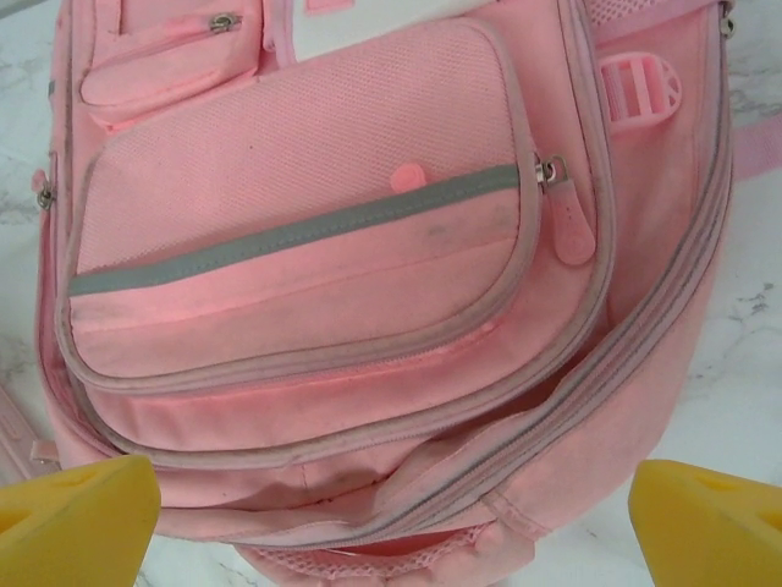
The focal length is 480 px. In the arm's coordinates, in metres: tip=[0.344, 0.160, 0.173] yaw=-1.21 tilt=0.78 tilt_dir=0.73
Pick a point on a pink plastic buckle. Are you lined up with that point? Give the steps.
Pink plastic buckle: pixel (642, 82)
Spot straight below the gripper: (469, 457)
Gap right in the image ≈ 0.071 m
Gap up in the image ≈ 0.139 m
Image right, in the arm's axes = (cos(yaw), sin(yaw)) = (cos(-1.21), sin(-1.21)) = (0.353, -0.936)
Image up, in the arm's axes = (-sin(yaw), cos(yaw)) = (0.936, 0.353)
Move = gap right · image right + gap up · image up = 0.071 · (0.353, -0.936) + 0.139 · (0.936, 0.353) = (0.155, -0.017) m
Target = tip + move = (0.344, 0.160) + (0.155, -0.017) = (0.499, 0.143) m
Distance to move = √(0.155² + (-0.017)²) = 0.156 m
Lined up (within 0.02 m)? 0.156 ≥ 0.02, so no
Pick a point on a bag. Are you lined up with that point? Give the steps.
Bag: pixel (381, 281)
Spot straight below the gripper: (469, 457)
Gap right in the image ≈ -0.026 m
Gap up in the image ≈ 0.059 m
Image right, in the arm's axes = (cos(yaw), sin(yaw)) = (cos(-1.21), sin(-1.21)) = (0.353, -0.936)
Image up, in the arm's axes = (-sin(yaw), cos(yaw)) = (0.936, 0.353)
Move = gap right · image right + gap up · image up = -0.026 · (0.353, -0.936) + 0.059 · (0.936, 0.353) = (0.046, 0.045) m
Target = tip + move = (0.344, 0.160) + (0.046, 0.045) = (0.390, 0.205) m
Distance to move = √(0.046² + 0.045²) = 0.064 m
Lined up (within 0.02 m)? 0.064 ≥ 0.02, so no
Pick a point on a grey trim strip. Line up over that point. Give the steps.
Grey trim strip: pixel (497, 177)
Spot straight below the gripper: (469, 457)
Gap right in the image ≈ 0.017 m
Gap up in the image ≈ 0.093 m
Image right, in the arm's axes = (cos(yaw), sin(yaw)) = (cos(-1.21), sin(-1.21)) = (0.353, -0.936)
Image up, in the arm's axes = (-sin(yaw), cos(yaw)) = (0.936, 0.353)
Move = gap right · image right + gap up · image up = 0.017 · (0.353, -0.936) + 0.093 · (0.936, 0.353) = (0.093, 0.017) m
Target = tip + move = (0.344, 0.160) + (0.093, 0.017) = (0.437, 0.177) m
Distance to move = √(0.093² + 0.017²) = 0.095 m
Already lined up (within 0.02 m)? 0.095 ≥ 0.02, so no
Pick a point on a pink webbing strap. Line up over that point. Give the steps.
Pink webbing strap: pixel (28, 455)
Spot straight below the gripper: (469, 457)
Gap right in the image ≈ -0.333 m
Gap up in the image ≈ -0.012 m
Image right, in the arm's axes = (cos(yaw), sin(yaw)) = (cos(-1.21), sin(-1.21)) = (0.353, -0.936)
Image up, in the arm's axes = (-sin(yaw), cos(yaw)) = (0.936, 0.353)
Move = gap right · image right + gap up · image up = -0.333 · (0.353, -0.936) + (-0.012) · (0.936, 0.353) = (-0.129, 0.307) m
Target = tip + move = (0.344, 0.160) + (-0.129, 0.307) = (0.215, 0.467) m
Distance to move = √((-0.129)² + 0.307²) = 0.333 m
Already lined up (within 0.02 m)? 0.333 ≥ 0.02, so no
